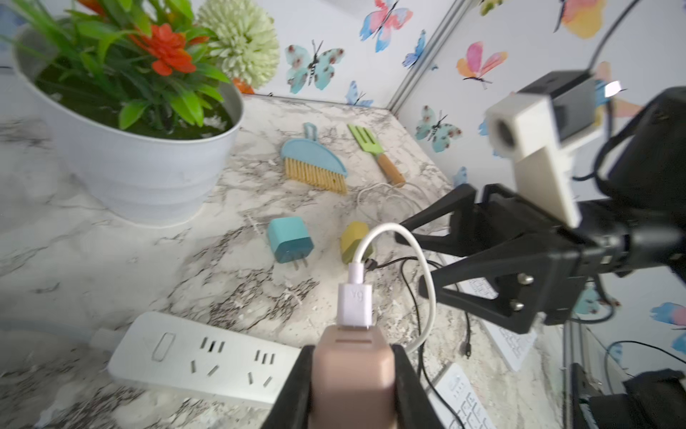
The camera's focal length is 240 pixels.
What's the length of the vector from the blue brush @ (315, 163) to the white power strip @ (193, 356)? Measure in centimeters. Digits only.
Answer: 30.0
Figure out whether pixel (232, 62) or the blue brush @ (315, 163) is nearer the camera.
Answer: pixel (232, 62)
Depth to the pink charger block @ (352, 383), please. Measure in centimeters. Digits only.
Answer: 7.0
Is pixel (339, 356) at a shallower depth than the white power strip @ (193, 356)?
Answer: Yes
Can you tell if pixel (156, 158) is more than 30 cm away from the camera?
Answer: No
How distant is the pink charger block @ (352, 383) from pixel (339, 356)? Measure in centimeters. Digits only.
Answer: 0.8
